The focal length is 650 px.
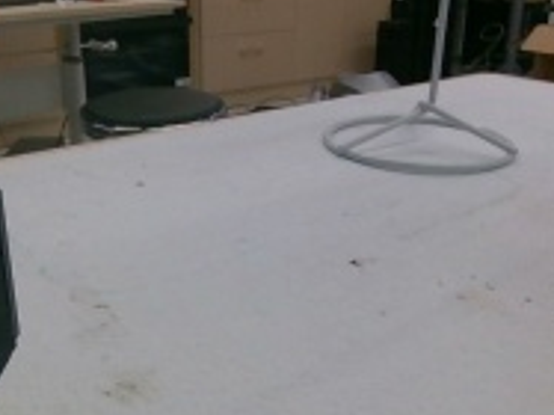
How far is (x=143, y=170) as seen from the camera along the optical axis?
41.3 cm

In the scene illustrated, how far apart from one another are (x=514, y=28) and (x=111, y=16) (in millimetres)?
2367

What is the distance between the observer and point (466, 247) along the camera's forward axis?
1.046 feet

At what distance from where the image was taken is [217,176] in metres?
0.409

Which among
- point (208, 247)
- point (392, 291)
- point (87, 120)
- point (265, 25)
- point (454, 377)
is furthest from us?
point (265, 25)

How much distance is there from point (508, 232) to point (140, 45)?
2.667 meters

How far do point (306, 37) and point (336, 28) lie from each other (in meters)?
0.192

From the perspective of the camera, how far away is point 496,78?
2.373 feet

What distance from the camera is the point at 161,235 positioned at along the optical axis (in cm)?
32.5

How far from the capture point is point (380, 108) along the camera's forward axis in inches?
23.04

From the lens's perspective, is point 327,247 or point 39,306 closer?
point 39,306

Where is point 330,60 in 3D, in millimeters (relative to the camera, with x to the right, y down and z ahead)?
(275, -766, 3343)

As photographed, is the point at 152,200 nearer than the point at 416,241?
No

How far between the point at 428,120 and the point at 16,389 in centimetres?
41.1

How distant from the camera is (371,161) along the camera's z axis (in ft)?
1.418

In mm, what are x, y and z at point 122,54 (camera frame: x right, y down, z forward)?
(-673, -666, 2762)

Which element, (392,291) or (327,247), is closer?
(392,291)

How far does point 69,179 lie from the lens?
39.5 centimetres

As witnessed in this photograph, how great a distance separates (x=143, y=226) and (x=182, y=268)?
0.051m

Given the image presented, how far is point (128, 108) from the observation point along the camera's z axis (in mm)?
1366

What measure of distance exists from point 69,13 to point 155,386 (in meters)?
1.456

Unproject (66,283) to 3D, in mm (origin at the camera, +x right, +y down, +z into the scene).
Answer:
(-91, 33, 276)

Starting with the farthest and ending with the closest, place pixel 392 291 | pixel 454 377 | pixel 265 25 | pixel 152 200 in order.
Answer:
pixel 265 25, pixel 152 200, pixel 392 291, pixel 454 377
